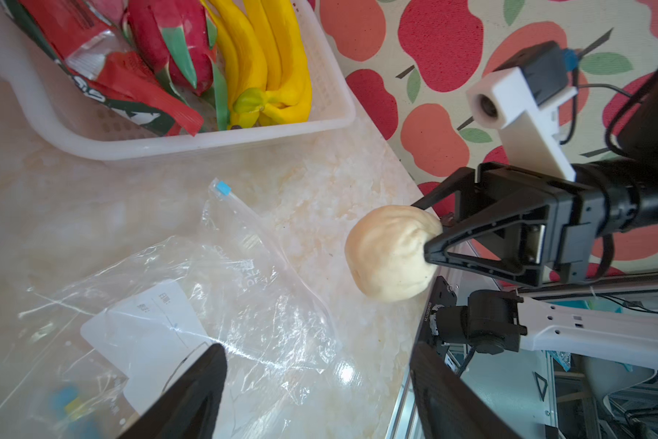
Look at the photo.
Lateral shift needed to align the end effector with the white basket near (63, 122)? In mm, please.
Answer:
183 millimetres left
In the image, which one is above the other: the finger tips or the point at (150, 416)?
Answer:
the finger tips
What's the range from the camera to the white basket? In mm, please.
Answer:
174 millimetres
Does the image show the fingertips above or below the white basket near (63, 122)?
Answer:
below
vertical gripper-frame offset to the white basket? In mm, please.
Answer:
64 millimetres up
